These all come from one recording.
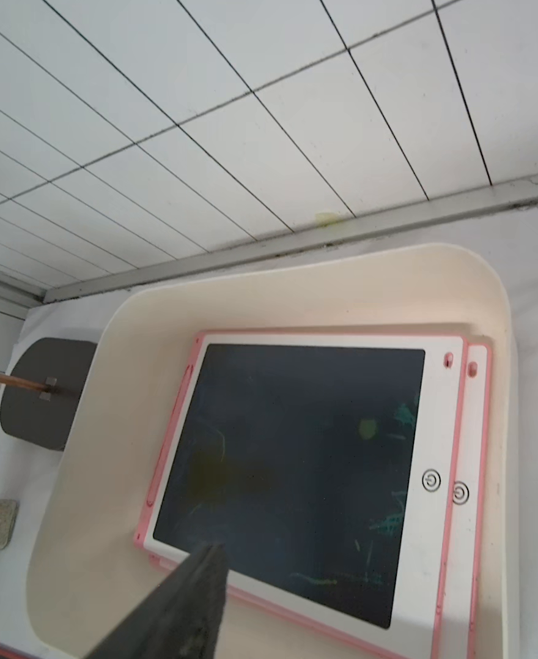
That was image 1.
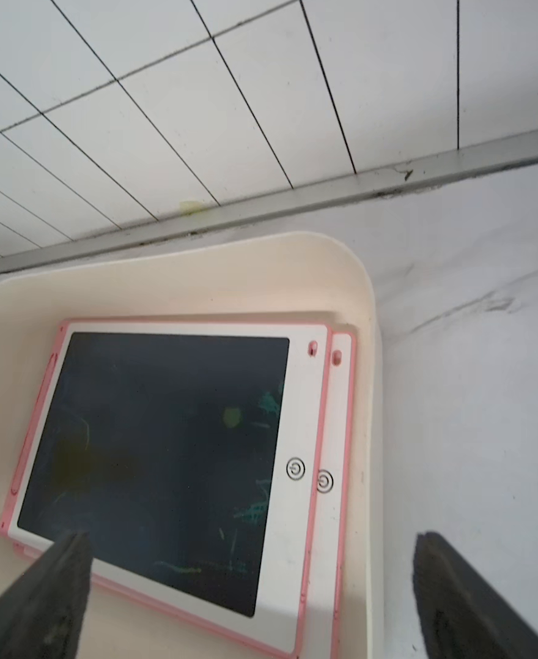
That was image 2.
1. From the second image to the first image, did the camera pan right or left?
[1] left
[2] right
1
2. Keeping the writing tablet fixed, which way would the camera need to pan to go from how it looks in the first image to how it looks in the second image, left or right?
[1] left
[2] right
2
